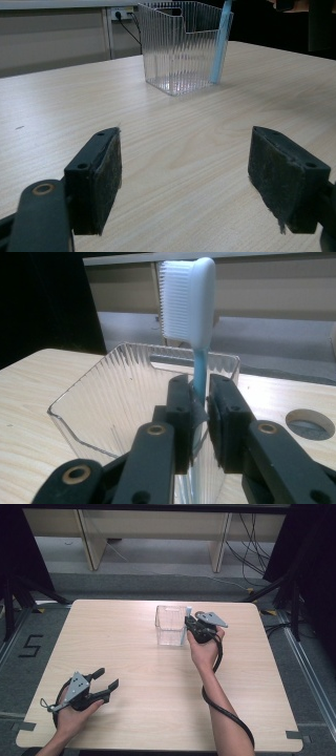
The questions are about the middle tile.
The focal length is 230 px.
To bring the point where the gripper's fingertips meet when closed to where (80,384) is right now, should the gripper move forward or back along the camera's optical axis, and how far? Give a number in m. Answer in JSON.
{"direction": "forward", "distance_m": 0.064}

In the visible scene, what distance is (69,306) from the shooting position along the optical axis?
1301 mm

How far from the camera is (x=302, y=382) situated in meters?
0.31

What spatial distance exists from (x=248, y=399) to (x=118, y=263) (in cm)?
165.8

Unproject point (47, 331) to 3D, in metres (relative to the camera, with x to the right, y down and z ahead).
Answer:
(-0.717, -0.280, 1.393)

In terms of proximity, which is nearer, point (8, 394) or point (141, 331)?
point (8, 394)

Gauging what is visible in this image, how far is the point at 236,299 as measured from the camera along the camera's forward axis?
1.41 metres

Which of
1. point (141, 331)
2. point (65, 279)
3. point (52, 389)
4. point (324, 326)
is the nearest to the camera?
point (52, 389)

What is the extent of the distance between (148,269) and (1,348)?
999 mm

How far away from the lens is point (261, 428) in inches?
2.75

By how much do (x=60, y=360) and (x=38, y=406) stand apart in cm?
15.0

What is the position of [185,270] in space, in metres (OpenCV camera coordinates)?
(0.006, -0.038, 0.080)

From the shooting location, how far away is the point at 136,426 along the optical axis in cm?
24.0

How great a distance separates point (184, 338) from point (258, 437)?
0.05m

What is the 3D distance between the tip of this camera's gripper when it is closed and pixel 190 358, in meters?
0.07

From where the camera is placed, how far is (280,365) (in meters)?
1.53

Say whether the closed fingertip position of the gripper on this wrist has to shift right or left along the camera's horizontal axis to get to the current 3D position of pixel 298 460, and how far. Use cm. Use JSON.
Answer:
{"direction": "right", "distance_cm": 1.9}

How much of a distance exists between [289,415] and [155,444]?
0.841 feet

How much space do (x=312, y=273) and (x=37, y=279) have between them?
1.45 meters

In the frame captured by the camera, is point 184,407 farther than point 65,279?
No

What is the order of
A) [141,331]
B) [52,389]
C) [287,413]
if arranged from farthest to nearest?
[141,331], [52,389], [287,413]

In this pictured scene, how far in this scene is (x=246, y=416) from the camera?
74mm

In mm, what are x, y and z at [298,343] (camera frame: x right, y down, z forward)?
(1036, -271, 1753)

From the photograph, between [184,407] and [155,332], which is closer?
[184,407]

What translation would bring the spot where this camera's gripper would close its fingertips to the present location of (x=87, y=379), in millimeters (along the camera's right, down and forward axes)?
(-77, -5, 70)

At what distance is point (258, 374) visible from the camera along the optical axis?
149.4cm

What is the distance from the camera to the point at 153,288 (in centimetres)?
162.4
